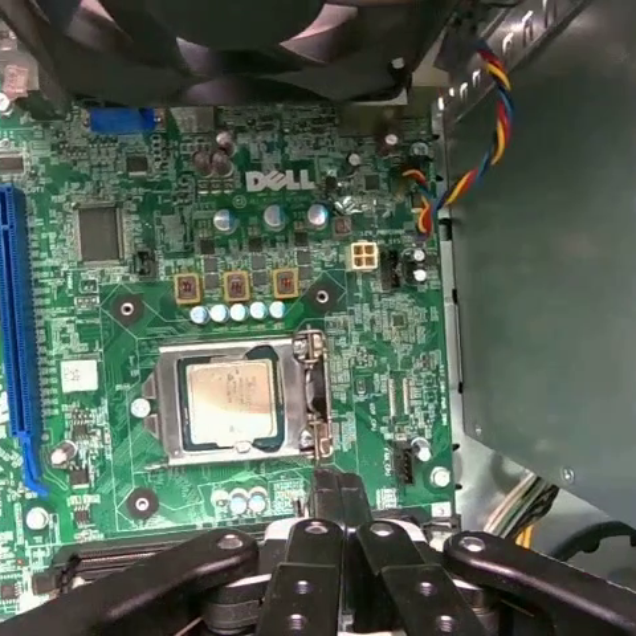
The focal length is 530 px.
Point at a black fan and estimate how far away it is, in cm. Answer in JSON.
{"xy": [115, 52], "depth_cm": 13.4}
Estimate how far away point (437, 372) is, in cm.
21.5
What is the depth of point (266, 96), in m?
0.15
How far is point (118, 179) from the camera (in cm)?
20.0
